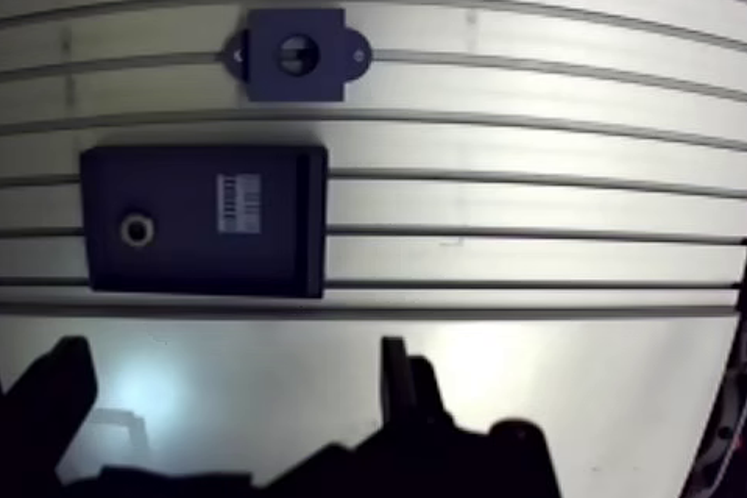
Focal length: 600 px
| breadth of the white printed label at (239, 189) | 4 cm |
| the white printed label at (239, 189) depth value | 50 cm |
